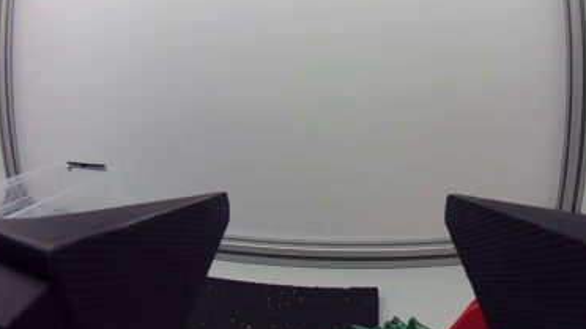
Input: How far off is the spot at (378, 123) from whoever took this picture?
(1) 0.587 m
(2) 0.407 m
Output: 1
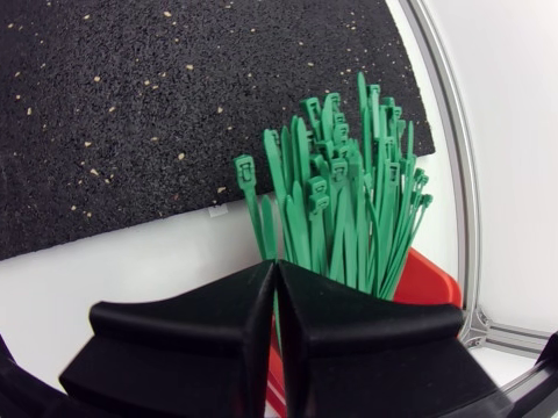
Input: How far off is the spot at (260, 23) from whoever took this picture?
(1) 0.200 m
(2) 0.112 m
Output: 1
